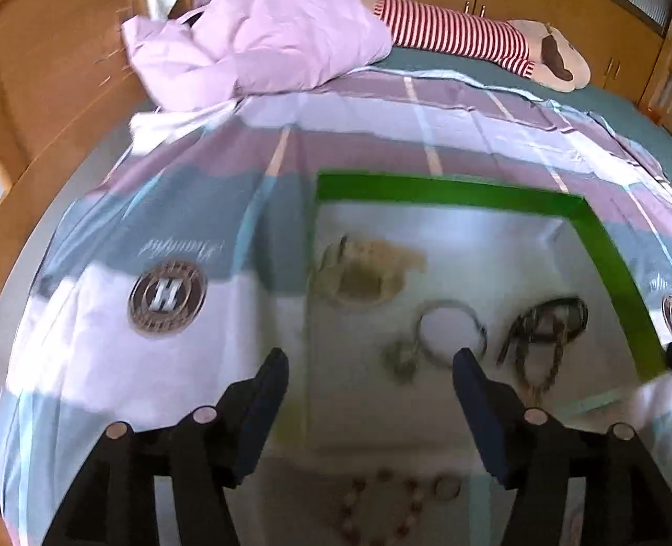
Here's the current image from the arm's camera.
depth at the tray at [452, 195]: 26 centimeters
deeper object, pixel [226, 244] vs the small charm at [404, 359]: pixel [226, 244]
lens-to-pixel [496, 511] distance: 16 centimeters
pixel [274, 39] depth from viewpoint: 45 centimeters
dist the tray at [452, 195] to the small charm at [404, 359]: 15 centimeters
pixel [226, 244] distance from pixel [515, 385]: 28 centimeters
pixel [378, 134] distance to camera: 42 centimeters
